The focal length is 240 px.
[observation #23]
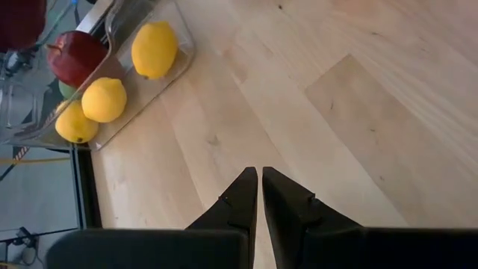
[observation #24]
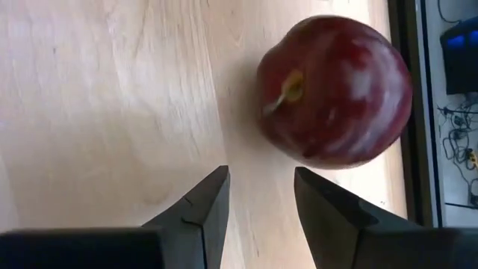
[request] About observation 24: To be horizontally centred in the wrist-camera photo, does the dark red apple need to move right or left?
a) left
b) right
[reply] a
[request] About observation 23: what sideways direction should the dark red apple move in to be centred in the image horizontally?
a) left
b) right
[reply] b
